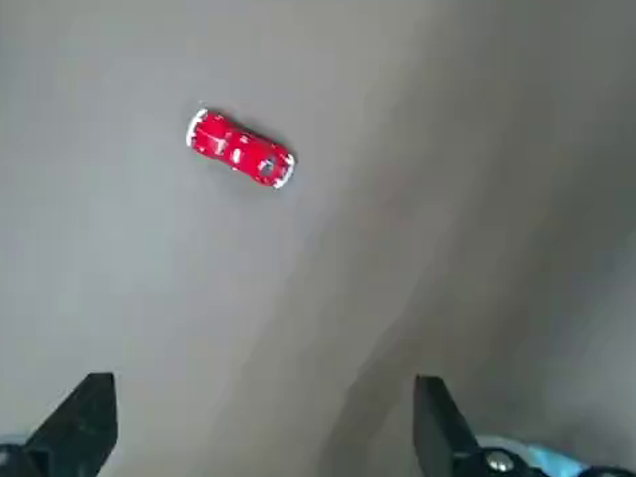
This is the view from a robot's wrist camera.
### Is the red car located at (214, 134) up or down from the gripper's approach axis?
up

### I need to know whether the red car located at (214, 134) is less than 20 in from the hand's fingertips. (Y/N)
Y

